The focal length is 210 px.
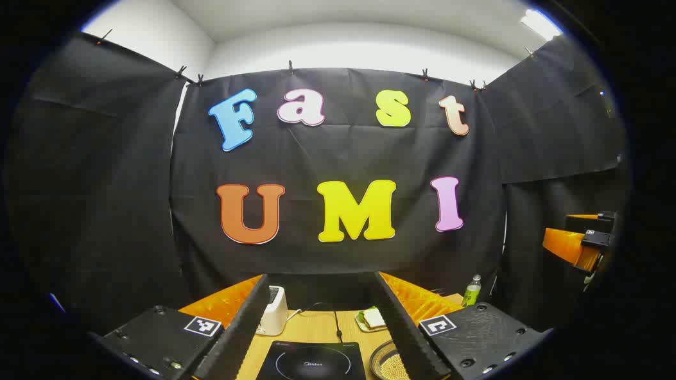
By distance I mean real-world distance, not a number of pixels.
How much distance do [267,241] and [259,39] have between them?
1.555 meters

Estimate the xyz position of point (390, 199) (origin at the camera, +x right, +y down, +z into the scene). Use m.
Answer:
(0.227, 0.049, 0.872)

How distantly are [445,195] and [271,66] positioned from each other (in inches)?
47.80

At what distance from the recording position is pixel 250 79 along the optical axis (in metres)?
0.860

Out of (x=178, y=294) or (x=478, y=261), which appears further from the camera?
(x=478, y=261)

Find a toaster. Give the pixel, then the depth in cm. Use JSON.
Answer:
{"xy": [271, 309], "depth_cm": 49.7}

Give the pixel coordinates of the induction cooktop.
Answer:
[311, 371]

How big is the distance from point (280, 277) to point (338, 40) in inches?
63.50

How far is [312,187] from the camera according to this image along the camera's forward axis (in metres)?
0.841

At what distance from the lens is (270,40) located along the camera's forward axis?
103.7 centimetres

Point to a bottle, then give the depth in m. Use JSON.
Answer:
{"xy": [472, 291], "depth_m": 0.539}

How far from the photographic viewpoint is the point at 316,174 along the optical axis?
852 millimetres

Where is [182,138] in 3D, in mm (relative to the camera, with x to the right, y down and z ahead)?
(-738, -281, 745)

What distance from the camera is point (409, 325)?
0.073 m

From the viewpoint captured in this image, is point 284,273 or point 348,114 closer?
point 284,273

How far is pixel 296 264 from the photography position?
785mm

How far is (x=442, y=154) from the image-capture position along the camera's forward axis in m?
0.938

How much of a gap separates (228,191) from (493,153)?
139.5 cm

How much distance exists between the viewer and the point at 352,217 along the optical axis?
845 mm
